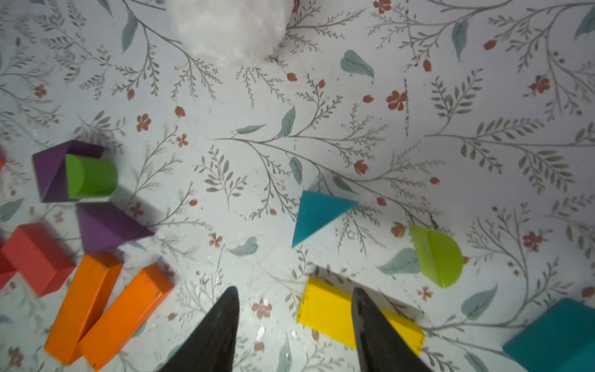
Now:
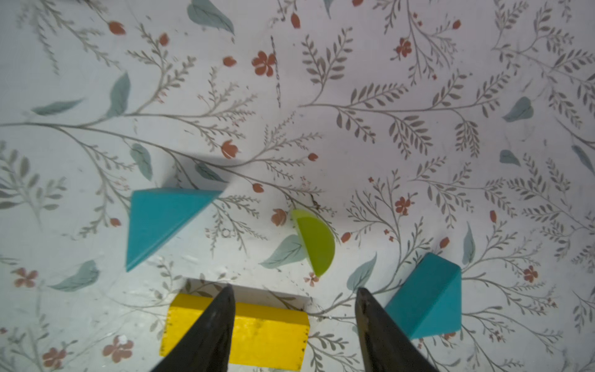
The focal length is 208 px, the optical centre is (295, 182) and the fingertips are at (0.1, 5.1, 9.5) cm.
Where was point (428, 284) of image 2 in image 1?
[568, 332]
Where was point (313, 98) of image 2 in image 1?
[439, 129]
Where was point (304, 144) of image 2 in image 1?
[427, 168]
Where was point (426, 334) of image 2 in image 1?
out of view
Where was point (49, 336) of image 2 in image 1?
[221, 284]
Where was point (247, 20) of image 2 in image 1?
[385, 67]
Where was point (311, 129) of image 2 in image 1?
[434, 156]
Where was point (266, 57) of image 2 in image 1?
[398, 95]
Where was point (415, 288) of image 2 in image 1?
[546, 334]
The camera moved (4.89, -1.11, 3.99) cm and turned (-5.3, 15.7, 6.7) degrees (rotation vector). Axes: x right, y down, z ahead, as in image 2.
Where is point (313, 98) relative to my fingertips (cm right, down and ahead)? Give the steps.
In image 1: (439, 129)
Lens distortion: small
Corrected for the turn = (439, 129) rotated by (5.3, -15.7, -6.7) degrees = (362, 104)
Parallax in x = 362 - 313 = 49 px
Pixels from centre = 362 - 295 = 67 px
Depth = (focal length × move right - pixels from centre × move ahead) / parallax = (208 × 4.89 - 67 × 3.99) / 49 = (1017.12 - 267.33) / 49 = 749.79 / 49 = 15.3 cm
Right of the camera ≈ 1.4 cm
Down from the camera ≈ -5.8 cm
Offset = (right, down, depth) - fingertips = (1.4, -5.8, 15.3) - (0.1, 5.1, 9.5) = (1.3, -10.9, 5.8) cm
Is that point where the fingertips would close? no
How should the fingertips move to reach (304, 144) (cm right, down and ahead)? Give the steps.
In image 1: (427, 168)
Lens distortion: small
Corrected for the turn = (427, 168) rotated by (5.3, -15.7, -6.7) degrees = (355, 141)
Parallax in x = 355 - 304 = 51 px
Pixels from centre = 355 - 295 = 60 px
Depth = (focal length × move right - pixels from centre × move ahead) / parallax = (208 × 4.89 - 60 × 3.99) / 51 = (1017.12 - 239.4) / 51 = 777.72 / 51 = 15.2 cm
Right of the camera ≈ 0.7 cm
Down from the camera ≈ -2.6 cm
Offset = (right, down, depth) - fingertips = (0.7, -2.6, 15.2) - (0.1, 5.1, 9.5) = (0.6, -7.7, 5.7) cm
Is that point where the fingertips would close? no
